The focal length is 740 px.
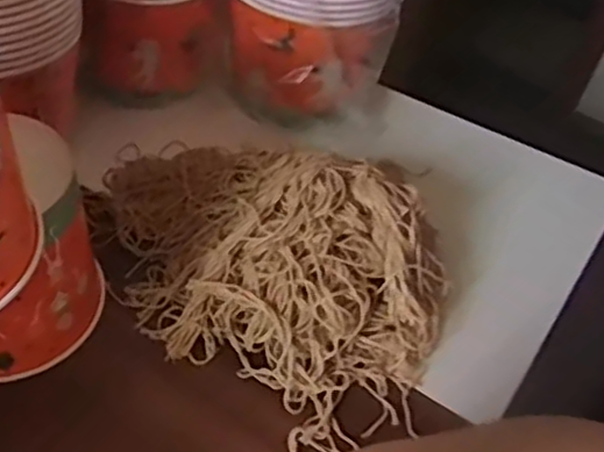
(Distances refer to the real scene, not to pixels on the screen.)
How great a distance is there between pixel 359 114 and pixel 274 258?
0.880 feet

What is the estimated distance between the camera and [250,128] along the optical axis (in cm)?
78.3

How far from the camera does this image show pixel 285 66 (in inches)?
28.41

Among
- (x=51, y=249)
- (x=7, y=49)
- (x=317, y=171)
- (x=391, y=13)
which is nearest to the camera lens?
(x=51, y=249)

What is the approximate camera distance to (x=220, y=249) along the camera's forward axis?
567 millimetres

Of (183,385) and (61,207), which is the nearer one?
(61,207)

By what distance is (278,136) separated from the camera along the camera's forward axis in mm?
782

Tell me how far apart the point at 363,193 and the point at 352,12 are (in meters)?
0.189

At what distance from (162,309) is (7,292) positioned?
0.189 meters

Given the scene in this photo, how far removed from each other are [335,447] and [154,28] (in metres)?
0.427

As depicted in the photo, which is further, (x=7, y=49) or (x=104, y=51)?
(x=104, y=51)

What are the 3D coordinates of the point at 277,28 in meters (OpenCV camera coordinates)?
(-0.023, -0.181, 0.679)

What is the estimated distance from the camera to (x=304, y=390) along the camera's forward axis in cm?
53.9

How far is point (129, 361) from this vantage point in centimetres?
53.8

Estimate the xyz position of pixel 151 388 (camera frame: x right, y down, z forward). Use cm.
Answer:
(-10.8, 11.8, 52.5)

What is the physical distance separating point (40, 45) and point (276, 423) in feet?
1.097

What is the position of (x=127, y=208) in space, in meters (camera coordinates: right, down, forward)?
(-0.152, -0.015, 0.630)

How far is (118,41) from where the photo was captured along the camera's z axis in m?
0.697

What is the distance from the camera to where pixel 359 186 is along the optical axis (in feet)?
1.955

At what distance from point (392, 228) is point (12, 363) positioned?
0.982 ft

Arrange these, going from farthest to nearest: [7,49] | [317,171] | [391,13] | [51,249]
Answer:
1. [391,13]
2. [317,171]
3. [7,49]
4. [51,249]

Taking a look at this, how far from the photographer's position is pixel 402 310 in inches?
22.57
